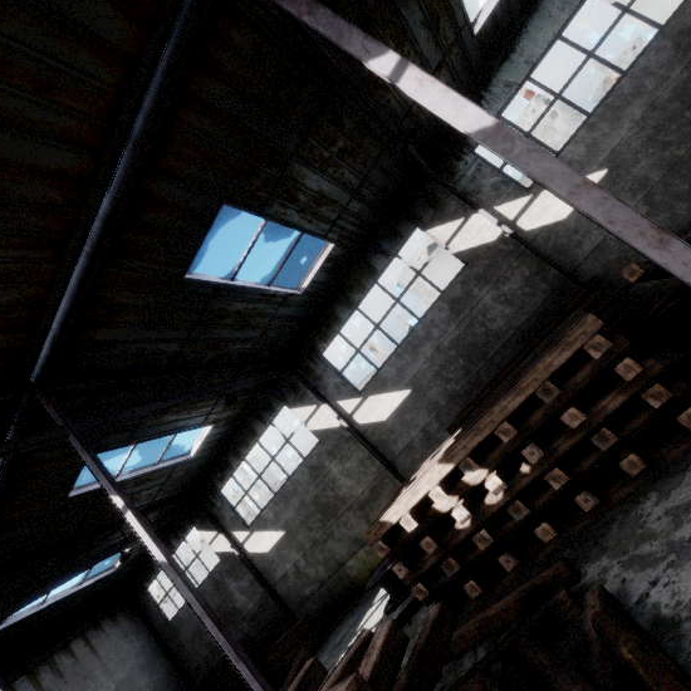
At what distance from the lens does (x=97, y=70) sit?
529cm

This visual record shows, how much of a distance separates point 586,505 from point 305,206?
27.8 feet

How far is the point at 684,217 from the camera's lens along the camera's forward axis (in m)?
9.73

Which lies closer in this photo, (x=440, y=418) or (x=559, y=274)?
(x=559, y=274)

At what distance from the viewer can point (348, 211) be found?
37.6 feet

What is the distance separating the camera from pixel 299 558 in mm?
15745

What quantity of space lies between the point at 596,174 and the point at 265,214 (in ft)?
27.9

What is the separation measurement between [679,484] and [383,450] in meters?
9.57

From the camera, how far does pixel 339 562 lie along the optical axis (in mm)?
14955

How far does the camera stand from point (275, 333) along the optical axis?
13.4 m

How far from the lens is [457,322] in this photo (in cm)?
1226

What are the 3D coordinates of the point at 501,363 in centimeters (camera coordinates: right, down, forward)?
(463, 55, 1183)

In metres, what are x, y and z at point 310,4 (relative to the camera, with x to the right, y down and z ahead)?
(-0.40, -4.01, 4.78)

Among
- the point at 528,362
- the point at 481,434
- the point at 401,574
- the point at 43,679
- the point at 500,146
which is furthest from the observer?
the point at 43,679

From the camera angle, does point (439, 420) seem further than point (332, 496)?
No

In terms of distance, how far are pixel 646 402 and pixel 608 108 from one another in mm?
8609

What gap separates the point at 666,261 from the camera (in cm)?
358

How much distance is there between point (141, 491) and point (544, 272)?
15421mm

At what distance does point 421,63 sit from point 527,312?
6857 mm

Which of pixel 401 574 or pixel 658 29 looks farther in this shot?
pixel 658 29

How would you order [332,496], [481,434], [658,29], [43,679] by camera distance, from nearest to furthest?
[481,434]
[658,29]
[332,496]
[43,679]

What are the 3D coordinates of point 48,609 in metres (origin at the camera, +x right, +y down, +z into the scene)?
(-12.16, 10.85, 16.44)

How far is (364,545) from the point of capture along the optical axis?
47.3ft
